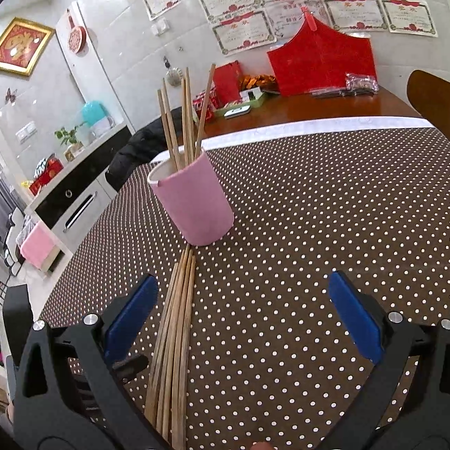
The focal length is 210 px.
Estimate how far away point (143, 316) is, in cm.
8.5
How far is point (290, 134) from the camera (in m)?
0.444
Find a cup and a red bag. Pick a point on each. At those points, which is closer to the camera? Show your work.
Cup: at (191, 199), depth ≈ 23.9 cm
Red bag: at (318, 66), depth ≈ 61.4 cm
Compare the depths: 23.9 < 61.4
Closer to the camera: cup
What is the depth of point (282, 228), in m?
0.259
